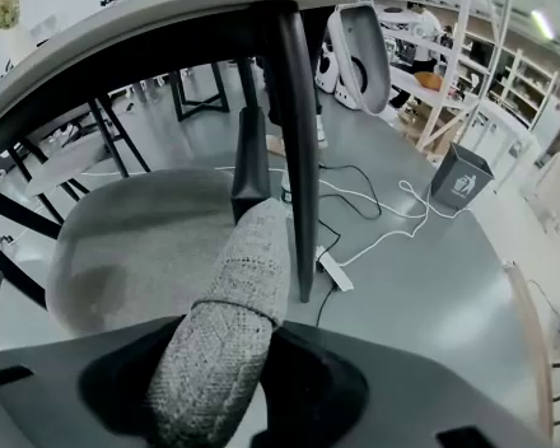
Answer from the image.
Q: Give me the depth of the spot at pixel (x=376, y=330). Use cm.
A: 62.7 centimeters
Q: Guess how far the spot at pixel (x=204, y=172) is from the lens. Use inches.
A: 13.7 inches
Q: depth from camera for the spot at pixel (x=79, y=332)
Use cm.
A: 15.8 centimeters
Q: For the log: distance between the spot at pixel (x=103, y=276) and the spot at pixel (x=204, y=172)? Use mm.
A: 266 millimeters
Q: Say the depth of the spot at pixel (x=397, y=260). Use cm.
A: 79.1 centimeters
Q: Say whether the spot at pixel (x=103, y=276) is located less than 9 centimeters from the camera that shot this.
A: no
